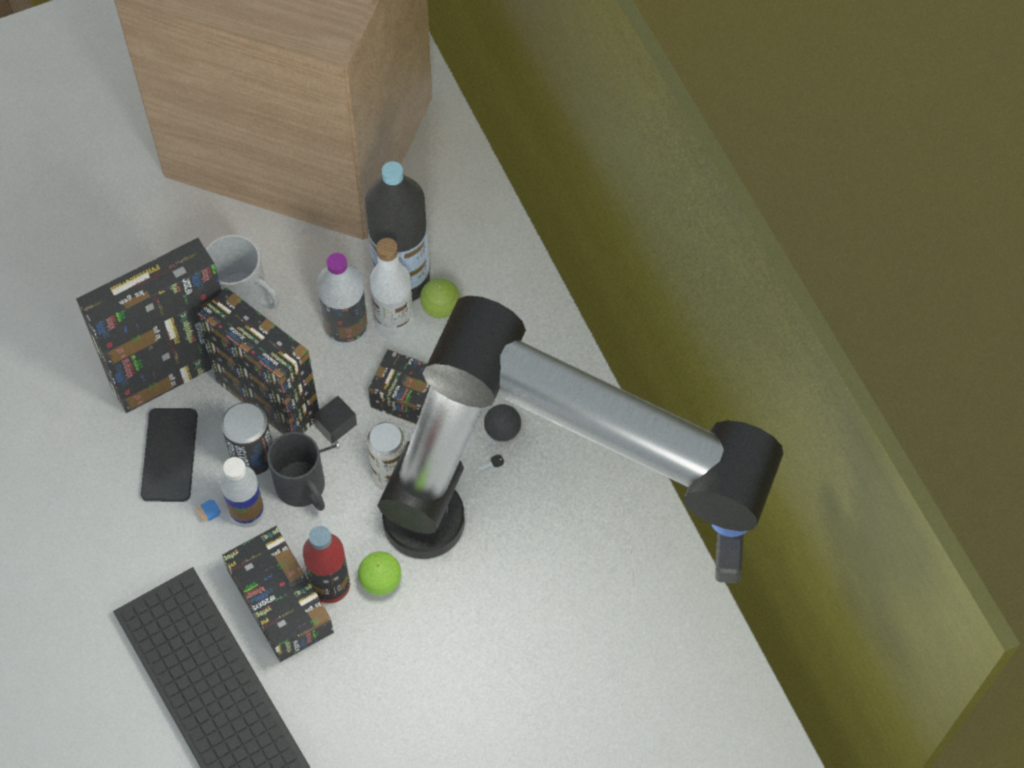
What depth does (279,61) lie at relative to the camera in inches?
106.45

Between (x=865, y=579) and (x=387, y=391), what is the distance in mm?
781

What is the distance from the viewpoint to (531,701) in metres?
2.73

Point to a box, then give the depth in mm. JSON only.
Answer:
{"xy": [153, 324], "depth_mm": 2766}

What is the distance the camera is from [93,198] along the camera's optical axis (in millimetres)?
3102

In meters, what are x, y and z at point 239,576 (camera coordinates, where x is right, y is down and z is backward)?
(-0.388, 0.274, -2.743)

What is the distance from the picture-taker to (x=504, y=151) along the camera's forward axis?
3.46m

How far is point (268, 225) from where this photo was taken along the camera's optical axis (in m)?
3.08

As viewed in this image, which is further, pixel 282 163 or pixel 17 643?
pixel 282 163

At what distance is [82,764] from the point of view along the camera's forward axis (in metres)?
2.68

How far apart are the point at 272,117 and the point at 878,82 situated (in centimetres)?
180.6

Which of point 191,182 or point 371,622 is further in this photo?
point 191,182

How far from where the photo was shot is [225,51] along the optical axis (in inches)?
107.50

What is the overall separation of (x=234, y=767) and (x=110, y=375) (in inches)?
23.75

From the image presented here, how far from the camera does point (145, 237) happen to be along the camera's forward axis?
3070 millimetres

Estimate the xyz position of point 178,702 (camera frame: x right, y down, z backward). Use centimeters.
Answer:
(-46.8, 44.7, -270.6)

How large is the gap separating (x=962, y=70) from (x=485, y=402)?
229.6cm
